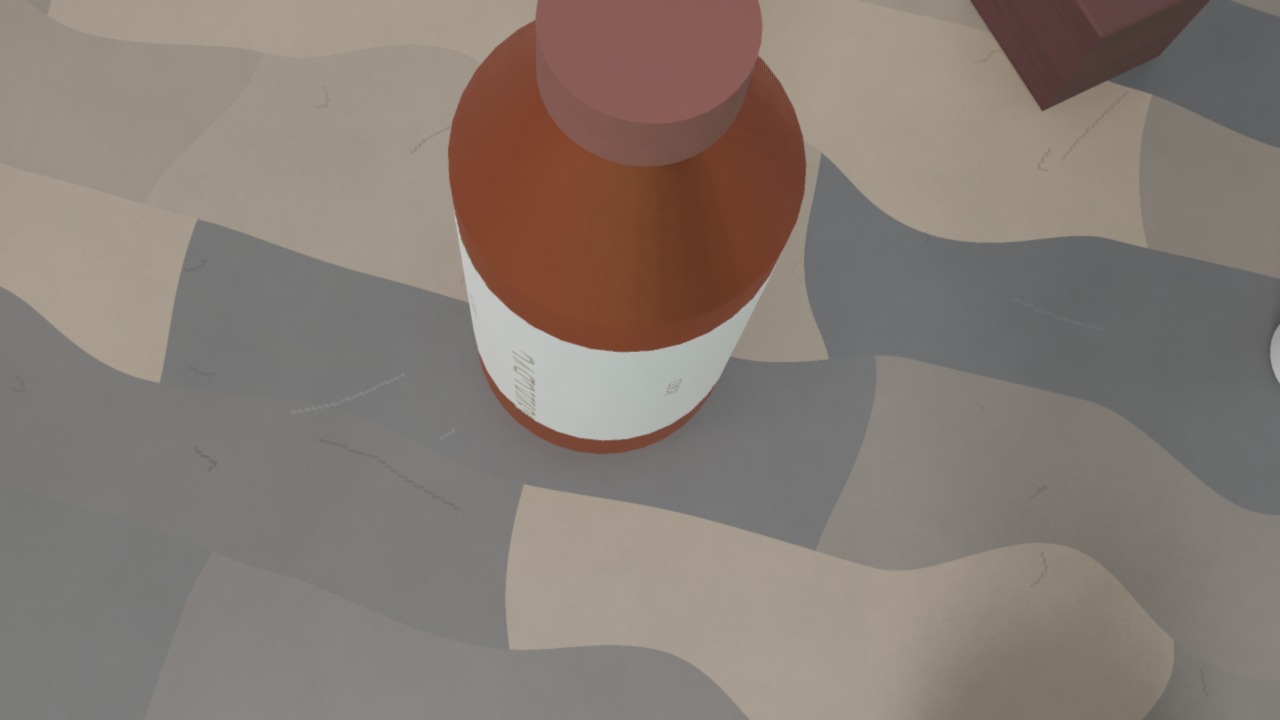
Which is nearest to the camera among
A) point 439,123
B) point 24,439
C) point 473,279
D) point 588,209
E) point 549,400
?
point 588,209

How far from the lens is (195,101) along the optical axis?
307 mm

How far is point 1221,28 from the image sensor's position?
335mm

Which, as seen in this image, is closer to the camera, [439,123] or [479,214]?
[479,214]

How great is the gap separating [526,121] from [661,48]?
0.028 metres

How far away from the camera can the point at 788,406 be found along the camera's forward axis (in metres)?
0.297

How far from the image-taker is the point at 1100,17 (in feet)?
0.950

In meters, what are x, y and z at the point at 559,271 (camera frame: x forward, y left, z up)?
(0.194, 0.012, 0.013)

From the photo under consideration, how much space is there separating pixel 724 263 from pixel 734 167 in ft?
0.053

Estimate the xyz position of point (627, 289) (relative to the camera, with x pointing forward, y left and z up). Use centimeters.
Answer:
(19.4, 0.2, 1.1)

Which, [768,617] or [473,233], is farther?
[768,617]

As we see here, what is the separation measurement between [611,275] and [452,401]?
0.108m

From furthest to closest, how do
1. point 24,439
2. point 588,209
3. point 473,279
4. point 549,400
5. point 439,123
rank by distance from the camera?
point 439,123 → point 24,439 → point 549,400 → point 473,279 → point 588,209

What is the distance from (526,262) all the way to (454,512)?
10.4 cm

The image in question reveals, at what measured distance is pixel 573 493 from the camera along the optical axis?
287mm

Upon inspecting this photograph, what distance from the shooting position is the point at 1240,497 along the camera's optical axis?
0.981 feet

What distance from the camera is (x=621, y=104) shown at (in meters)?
0.164

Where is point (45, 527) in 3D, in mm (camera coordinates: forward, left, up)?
(277, 129, -36)

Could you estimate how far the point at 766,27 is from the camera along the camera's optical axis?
0.325 metres

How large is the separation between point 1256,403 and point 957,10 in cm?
12.3

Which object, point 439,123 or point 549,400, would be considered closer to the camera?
point 549,400

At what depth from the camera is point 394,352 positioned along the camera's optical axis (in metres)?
0.293
